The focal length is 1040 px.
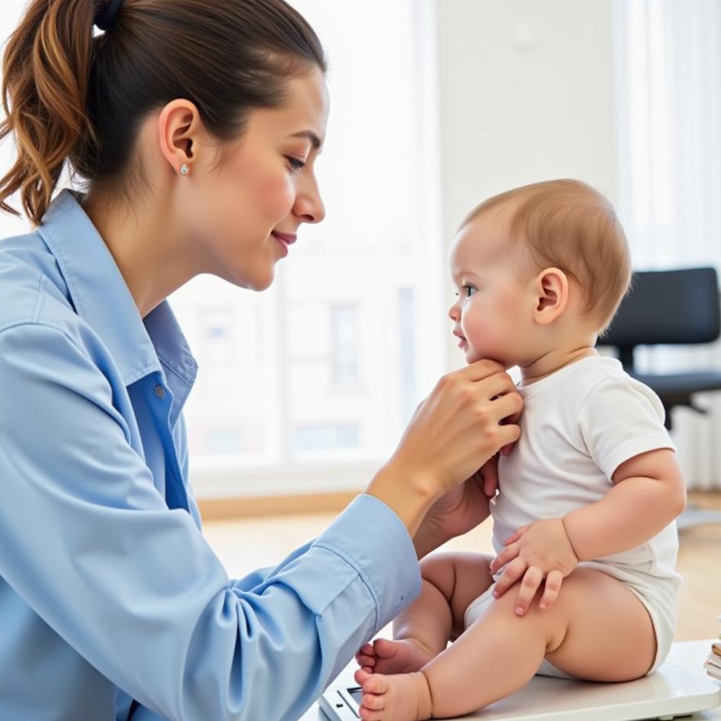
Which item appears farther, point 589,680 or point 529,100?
point 529,100

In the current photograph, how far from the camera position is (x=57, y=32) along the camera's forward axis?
3.64 feet

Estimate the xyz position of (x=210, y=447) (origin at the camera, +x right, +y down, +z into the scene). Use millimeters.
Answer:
(-768, 447, 5342)

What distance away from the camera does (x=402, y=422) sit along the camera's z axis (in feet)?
17.6

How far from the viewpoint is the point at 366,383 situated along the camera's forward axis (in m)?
5.43

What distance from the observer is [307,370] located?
5349mm

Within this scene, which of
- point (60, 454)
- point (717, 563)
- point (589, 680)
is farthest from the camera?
point (717, 563)

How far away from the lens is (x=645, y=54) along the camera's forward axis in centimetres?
532

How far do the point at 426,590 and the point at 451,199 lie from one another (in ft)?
13.4

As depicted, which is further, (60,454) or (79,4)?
(79,4)

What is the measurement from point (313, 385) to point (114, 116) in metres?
4.25

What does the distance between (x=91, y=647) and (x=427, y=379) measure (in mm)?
4479

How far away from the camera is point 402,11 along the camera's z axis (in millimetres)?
5269

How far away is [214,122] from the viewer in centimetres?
108

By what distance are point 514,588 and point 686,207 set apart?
4.71 m

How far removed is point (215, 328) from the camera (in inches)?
206

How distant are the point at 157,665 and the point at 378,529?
24 cm

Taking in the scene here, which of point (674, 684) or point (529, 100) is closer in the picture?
point (674, 684)

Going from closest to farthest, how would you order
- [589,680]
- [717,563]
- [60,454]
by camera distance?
[60,454] < [589,680] < [717,563]

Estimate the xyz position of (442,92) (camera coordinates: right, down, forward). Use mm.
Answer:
(393, -1293, 5034)

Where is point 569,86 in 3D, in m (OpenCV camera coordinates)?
(1.03, -1.35, 5.17)

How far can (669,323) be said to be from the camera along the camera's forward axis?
433cm

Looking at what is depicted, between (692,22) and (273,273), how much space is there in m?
4.76
